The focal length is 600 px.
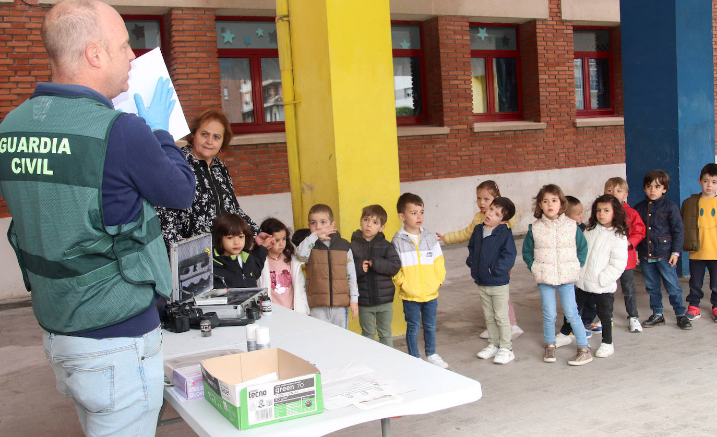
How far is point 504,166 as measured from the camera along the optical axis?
1146 centimetres

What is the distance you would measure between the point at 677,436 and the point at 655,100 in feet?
17.3

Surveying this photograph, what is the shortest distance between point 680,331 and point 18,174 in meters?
5.27

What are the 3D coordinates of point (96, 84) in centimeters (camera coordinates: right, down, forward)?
(-76, -39, 175)

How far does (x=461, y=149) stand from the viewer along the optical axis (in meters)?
11.0

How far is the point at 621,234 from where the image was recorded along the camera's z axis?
15.7 feet

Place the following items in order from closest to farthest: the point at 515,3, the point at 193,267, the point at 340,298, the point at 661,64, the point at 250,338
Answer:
the point at 250,338, the point at 193,267, the point at 340,298, the point at 661,64, the point at 515,3

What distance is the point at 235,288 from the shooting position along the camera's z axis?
3840 mm

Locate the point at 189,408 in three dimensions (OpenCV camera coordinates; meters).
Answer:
(-0.57, 0.64, 2.02)

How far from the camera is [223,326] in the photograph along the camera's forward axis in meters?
3.10

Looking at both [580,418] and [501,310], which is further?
[501,310]

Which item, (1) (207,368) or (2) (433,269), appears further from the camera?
(2) (433,269)

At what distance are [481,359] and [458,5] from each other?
7.73 m

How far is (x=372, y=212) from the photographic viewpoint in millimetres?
4625

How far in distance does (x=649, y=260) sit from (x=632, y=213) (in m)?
0.47

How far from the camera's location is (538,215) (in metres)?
4.78

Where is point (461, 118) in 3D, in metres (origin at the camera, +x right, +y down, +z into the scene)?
(1.87, -1.82, 11.00)

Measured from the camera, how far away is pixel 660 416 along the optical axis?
3.53 meters

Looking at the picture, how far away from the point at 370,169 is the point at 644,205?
262 cm

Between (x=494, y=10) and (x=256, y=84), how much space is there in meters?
4.64

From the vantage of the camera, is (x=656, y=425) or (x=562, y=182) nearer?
(x=656, y=425)

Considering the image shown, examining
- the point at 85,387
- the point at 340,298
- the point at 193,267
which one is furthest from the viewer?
the point at 340,298

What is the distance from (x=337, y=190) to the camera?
5184 mm
